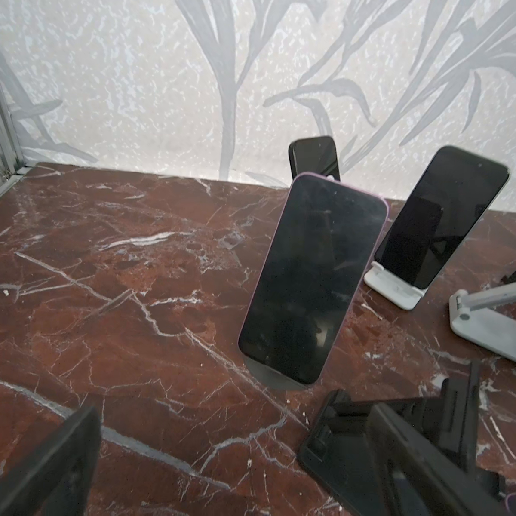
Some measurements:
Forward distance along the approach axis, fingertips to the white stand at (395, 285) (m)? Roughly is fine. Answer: About 0.25 m along the axis.
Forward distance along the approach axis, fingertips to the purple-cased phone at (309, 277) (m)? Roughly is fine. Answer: About 0.13 m along the axis.
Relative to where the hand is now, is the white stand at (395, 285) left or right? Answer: Looks like right.
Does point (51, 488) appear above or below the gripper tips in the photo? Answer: Point (51, 488) appears below the gripper tips in the photo.
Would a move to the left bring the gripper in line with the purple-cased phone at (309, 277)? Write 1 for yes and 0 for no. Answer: 0
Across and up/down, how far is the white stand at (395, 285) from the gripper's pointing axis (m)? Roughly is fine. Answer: The gripper should go 0.21 m right and 0.11 m down.
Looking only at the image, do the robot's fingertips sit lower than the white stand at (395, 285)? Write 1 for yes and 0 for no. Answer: 1.
